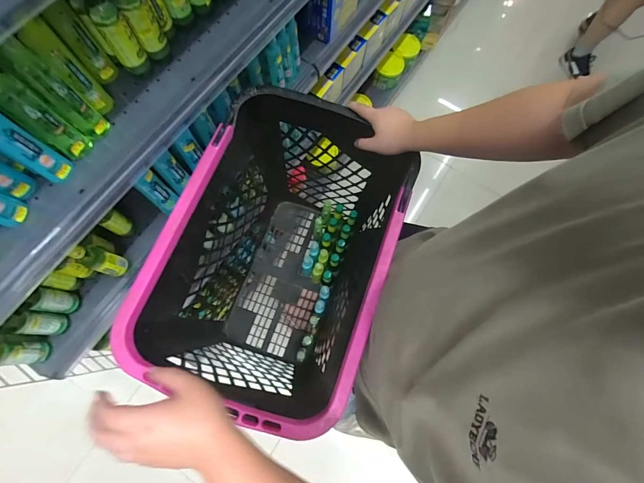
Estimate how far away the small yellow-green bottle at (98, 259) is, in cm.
58.0
